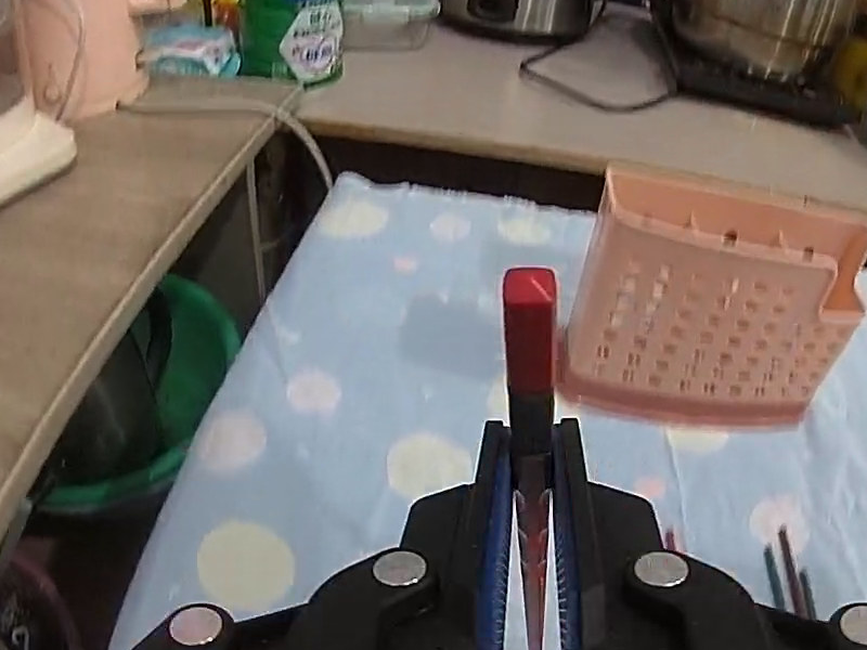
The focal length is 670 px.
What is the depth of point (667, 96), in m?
0.844
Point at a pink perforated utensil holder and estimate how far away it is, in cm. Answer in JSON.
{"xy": [719, 308], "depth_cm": 37.8}
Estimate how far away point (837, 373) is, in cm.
50.0
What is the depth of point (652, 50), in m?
1.025
